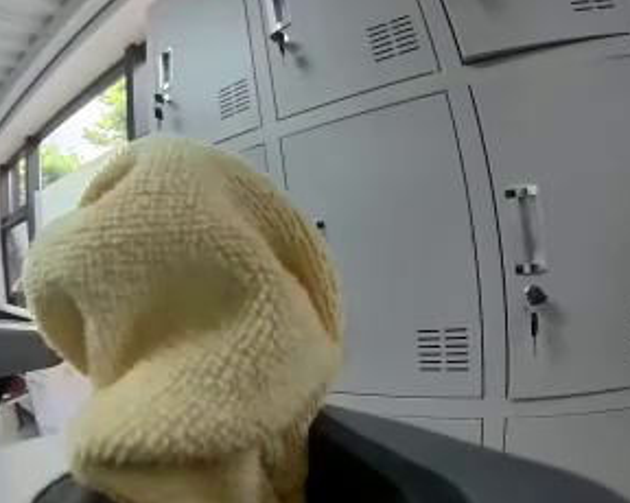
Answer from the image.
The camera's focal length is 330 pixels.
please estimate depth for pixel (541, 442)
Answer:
393 millimetres
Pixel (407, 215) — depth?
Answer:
459 millimetres
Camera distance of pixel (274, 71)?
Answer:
528 millimetres
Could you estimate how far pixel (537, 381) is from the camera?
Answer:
396 millimetres
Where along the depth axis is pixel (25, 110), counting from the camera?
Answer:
1952 millimetres
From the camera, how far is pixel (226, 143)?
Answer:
574 millimetres
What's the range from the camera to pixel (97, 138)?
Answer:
2011 millimetres
